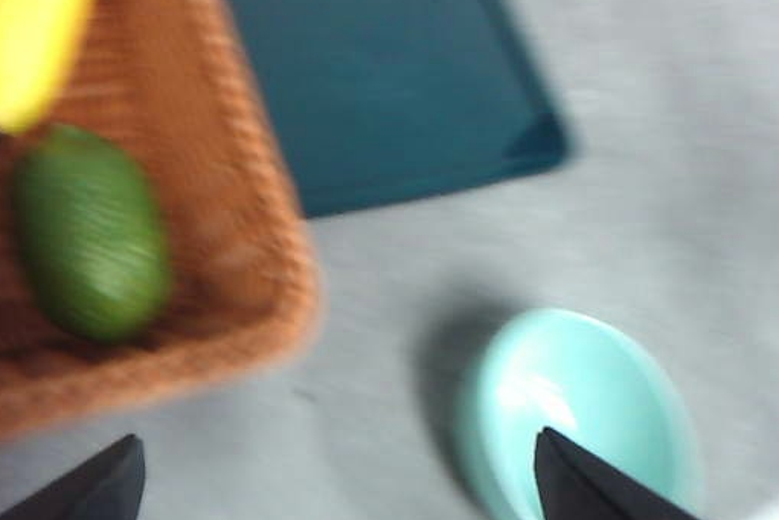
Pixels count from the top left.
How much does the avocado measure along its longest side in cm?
9.0 cm.
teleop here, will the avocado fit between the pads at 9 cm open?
Yes.
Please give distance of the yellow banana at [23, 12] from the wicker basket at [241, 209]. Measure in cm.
11.6 cm.
